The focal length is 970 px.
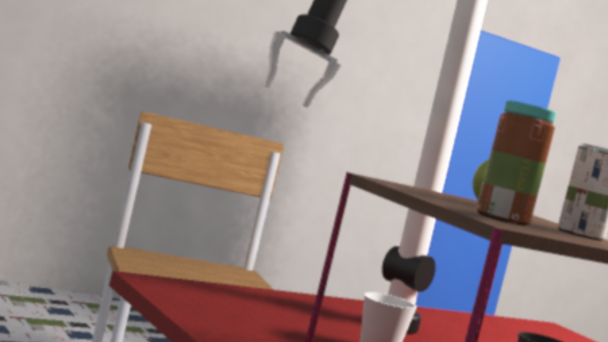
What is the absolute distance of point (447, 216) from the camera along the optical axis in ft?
3.868

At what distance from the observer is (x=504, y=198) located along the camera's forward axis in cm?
118.3

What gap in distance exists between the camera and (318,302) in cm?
145.3

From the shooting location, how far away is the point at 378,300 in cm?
165.2

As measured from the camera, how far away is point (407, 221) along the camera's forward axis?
5.972 ft

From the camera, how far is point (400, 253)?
1823 mm

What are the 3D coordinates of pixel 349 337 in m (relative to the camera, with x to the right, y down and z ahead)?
(0.078, 0.288, 1.681)

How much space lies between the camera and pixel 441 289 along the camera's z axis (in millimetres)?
2916

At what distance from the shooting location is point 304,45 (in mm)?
1470

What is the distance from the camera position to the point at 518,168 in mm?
1179
